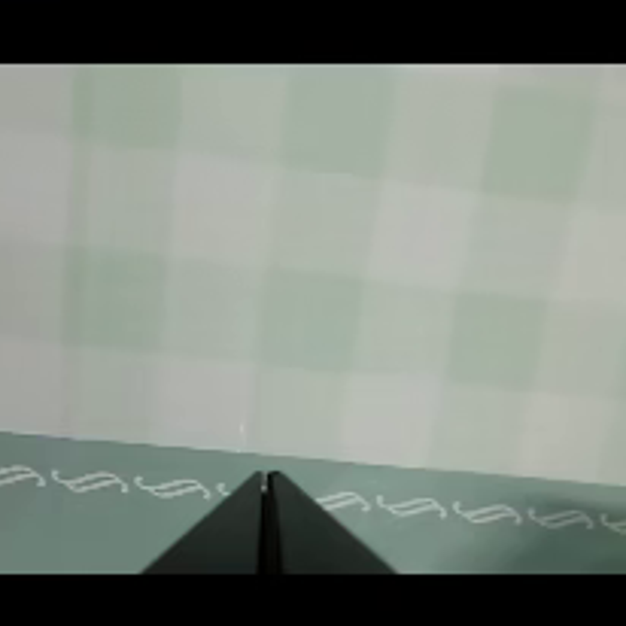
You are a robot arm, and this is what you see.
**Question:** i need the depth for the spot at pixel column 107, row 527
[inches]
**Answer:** Depth: 11.8 in.

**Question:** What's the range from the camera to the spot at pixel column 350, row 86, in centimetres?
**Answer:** About 28.4 cm from the camera.

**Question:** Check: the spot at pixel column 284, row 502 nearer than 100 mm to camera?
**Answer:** no

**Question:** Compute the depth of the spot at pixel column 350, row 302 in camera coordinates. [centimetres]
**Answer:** Its depth is about 30.1 cm.

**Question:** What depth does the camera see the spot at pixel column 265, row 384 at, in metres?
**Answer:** Close to 0.299 m.

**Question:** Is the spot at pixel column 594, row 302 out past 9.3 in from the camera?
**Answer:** yes

